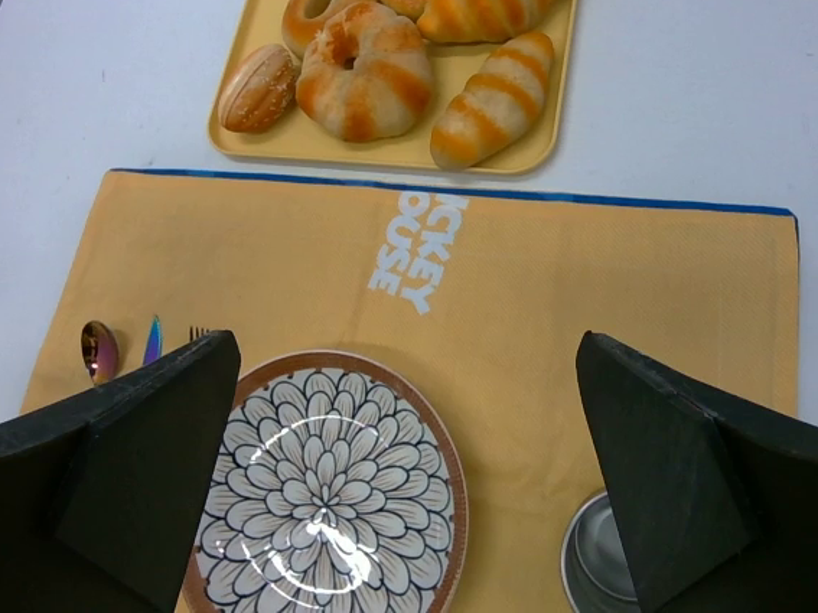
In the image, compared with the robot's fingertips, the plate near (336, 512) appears lower.
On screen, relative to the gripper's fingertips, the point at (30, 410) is lower.
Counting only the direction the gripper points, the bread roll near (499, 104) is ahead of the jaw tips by 27.1 cm.
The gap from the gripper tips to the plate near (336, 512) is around 28.0 cm.
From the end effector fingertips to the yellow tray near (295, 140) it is 37.6 cm.
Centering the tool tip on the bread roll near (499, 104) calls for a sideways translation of 6.7 cm to the right.
